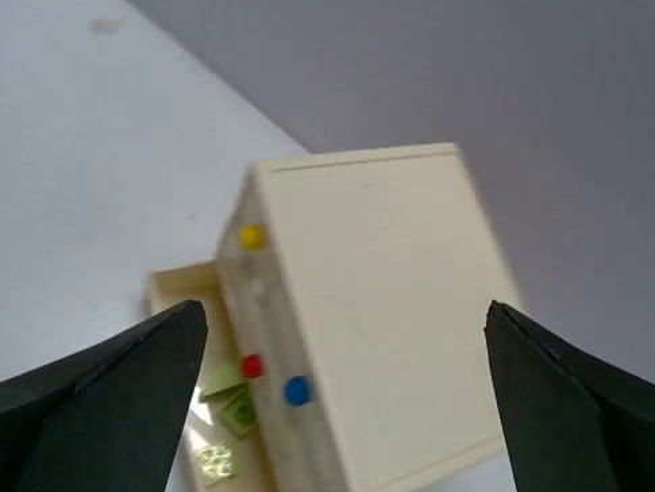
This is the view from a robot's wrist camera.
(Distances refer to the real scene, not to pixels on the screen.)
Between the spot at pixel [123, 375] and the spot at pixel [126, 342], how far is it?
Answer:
1.0 centimetres
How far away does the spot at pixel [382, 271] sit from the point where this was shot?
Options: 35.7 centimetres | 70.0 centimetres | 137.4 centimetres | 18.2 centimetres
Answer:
35.7 centimetres
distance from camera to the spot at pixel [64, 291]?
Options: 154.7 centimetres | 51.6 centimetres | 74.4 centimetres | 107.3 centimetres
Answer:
51.6 centimetres
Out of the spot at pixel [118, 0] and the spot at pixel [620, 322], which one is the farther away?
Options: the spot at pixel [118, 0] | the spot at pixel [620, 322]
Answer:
the spot at pixel [118, 0]
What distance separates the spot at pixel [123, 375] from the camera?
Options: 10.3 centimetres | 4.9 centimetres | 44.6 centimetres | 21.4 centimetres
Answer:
10.3 centimetres
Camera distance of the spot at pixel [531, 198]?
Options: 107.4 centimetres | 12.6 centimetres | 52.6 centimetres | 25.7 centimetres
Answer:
52.6 centimetres
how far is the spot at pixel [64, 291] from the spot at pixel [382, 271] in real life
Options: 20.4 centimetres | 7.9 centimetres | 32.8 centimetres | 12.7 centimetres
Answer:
32.8 centimetres
